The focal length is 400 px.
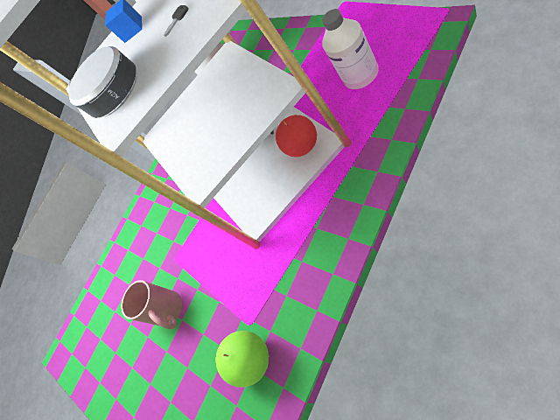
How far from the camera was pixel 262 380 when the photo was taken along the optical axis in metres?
0.583

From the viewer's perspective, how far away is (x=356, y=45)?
2.078ft

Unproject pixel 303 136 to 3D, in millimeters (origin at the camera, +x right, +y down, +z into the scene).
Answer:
(38, -120, 646)

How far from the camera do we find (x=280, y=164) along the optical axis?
2.349ft

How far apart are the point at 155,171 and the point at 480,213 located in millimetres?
1064

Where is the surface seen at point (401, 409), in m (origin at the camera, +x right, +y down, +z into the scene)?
(0.376, 0.621, 1.239)

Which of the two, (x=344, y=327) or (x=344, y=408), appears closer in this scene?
(x=344, y=327)

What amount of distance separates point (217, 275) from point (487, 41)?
1.522 m

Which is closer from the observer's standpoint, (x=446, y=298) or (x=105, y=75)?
(x=105, y=75)

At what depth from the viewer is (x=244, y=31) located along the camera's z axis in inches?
37.79

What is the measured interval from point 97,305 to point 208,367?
334 mm

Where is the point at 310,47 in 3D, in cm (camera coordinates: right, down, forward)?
(6.2, -33.3, 81.9)

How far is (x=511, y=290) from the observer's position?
3.996ft

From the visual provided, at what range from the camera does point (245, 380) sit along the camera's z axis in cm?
54.0

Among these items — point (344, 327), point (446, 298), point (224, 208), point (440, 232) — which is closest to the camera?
point (344, 327)

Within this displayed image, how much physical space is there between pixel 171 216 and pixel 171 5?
424 mm

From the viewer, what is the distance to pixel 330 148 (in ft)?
2.210

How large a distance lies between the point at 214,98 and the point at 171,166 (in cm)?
13.0

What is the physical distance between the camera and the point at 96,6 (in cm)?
240.0

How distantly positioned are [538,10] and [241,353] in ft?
5.721

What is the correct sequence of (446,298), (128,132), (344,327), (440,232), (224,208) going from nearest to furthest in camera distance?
1. (128,132)
2. (344,327)
3. (224,208)
4. (446,298)
5. (440,232)

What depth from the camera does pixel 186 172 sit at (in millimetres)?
602
